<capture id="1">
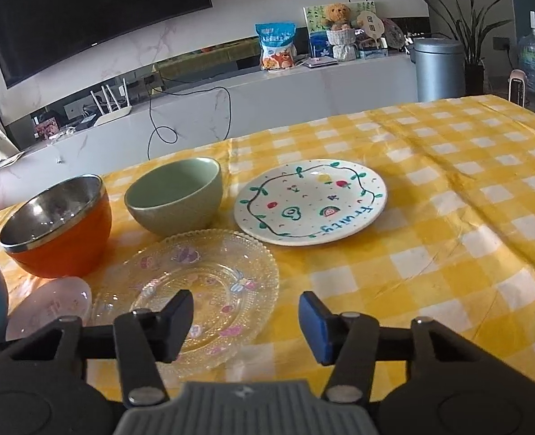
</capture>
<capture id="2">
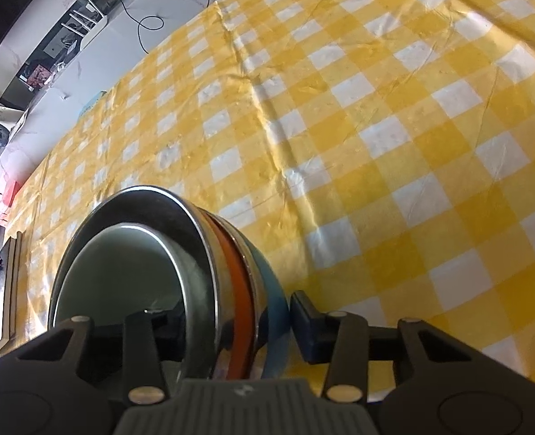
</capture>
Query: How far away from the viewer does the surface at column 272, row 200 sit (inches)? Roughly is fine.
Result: Approx. 9 inches.
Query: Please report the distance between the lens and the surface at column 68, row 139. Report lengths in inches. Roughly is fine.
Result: Approx. 20 inches.
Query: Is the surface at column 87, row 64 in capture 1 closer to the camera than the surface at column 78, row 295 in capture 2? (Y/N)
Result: N.
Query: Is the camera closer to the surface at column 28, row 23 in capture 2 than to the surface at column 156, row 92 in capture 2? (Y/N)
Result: N.
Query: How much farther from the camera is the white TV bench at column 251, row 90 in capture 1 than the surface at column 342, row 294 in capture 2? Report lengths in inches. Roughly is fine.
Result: 46 inches.
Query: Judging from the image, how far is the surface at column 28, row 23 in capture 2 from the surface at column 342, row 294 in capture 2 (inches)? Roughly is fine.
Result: Approx. 72 inches.
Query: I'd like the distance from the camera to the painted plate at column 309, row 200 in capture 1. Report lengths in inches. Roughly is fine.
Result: Approx. 12 inches.
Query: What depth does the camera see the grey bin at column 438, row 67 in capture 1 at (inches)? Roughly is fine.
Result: Approx. 46 inches.
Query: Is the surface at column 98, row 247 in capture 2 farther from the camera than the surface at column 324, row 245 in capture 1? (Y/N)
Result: N.
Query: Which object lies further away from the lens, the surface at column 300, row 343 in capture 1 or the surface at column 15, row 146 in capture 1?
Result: The surface at column 15, row 146 in capture 1.
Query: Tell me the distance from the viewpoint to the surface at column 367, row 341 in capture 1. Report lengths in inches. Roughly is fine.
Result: Approx. 3 inches.
